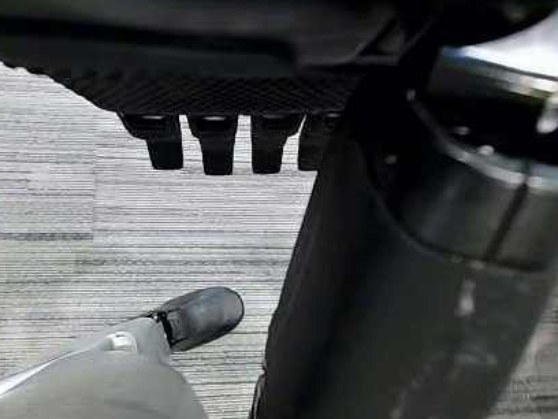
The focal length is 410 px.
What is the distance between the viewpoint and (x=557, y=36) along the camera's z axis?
0.051m

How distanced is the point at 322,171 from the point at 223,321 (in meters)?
0.512

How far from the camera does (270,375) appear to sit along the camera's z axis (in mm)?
70

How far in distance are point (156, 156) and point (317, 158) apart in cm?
6.6

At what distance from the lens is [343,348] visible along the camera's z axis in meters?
0.055

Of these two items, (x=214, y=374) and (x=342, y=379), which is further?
(x=214, y=374)

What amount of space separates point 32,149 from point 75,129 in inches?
2.65

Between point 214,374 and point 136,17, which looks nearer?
point 136,17

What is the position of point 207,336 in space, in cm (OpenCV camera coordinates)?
(-9.6, 16.8, 54.3)

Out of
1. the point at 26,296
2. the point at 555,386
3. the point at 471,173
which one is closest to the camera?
the point at 471,173

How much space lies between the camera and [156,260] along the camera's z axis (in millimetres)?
573

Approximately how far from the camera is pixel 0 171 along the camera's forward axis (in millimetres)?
561

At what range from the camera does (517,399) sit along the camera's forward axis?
2.069 ft

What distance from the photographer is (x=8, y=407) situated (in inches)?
3.28

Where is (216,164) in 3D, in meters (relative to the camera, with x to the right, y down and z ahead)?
(-0.029, -0.020, 0.188)

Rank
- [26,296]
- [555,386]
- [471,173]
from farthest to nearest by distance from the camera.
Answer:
[555,386] > [26,296] > [471,173]

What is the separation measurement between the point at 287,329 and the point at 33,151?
2.072 feet

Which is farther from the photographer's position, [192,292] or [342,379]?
[192,292]

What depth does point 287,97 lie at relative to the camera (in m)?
0.078

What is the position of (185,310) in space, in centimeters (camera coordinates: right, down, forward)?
(-12.4, 13.2, 53.6)

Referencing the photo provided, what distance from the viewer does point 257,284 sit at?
59.3 centimetres

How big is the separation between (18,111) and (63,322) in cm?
31.3

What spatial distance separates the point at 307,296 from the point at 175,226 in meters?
0.553
